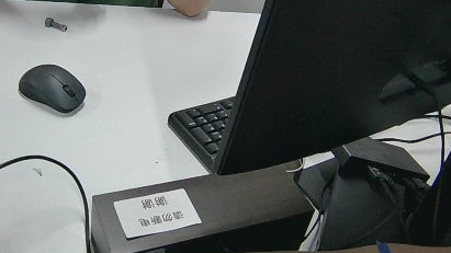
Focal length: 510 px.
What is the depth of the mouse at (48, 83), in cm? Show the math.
True size: about 9.7 cm
Opposite edges: (25, 73), (84, 100)
Apparent size = sqrt((84 - 25)^2 + (100 - 73)^2) = 65 px
Distance = focal length * true size / apparent size = 510 * 9.7 / 65 = 76.1 cm
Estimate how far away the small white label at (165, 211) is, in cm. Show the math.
True size: about 7.8 cm
Opposite edges: (119, 220), (192, 206)
Apparent size = sqrt((192 - 119)^2 + (220 - 206)^2) = 74 px
Distance = focal length * true size / apparent size = 510 * 7.8 / 74 = 53.8 cm
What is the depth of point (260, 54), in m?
0.39
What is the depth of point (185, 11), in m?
1.02
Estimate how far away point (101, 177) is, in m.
0.64
